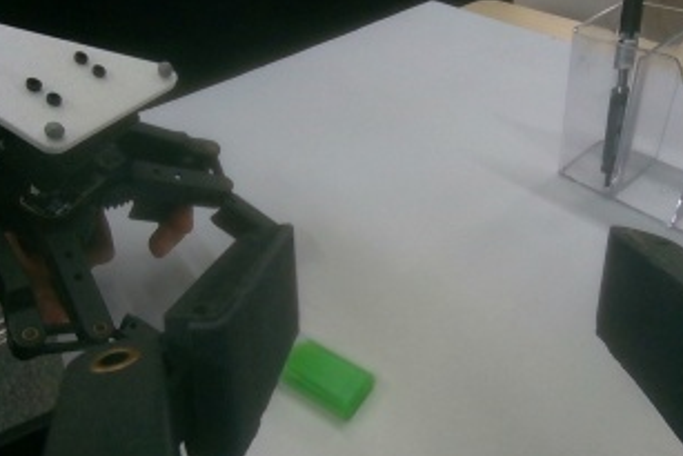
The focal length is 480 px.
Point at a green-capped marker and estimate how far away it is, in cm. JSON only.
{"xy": [330, 381], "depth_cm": 22.4}
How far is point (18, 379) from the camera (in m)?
1.102
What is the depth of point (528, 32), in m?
0.522
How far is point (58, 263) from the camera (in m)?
0.191
